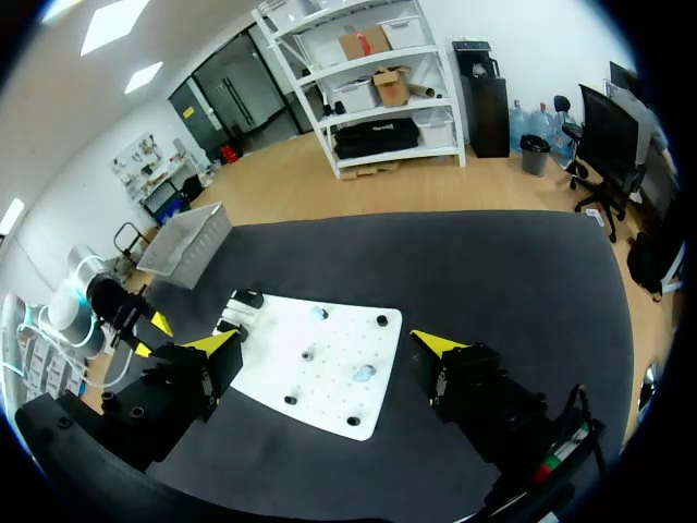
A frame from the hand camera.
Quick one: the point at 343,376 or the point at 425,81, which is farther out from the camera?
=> point at 425,81
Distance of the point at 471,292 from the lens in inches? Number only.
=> 9.6
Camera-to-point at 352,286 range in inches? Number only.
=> 12.7
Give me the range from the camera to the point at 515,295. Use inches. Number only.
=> 8.4
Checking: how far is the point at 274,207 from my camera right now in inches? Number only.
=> 83.9
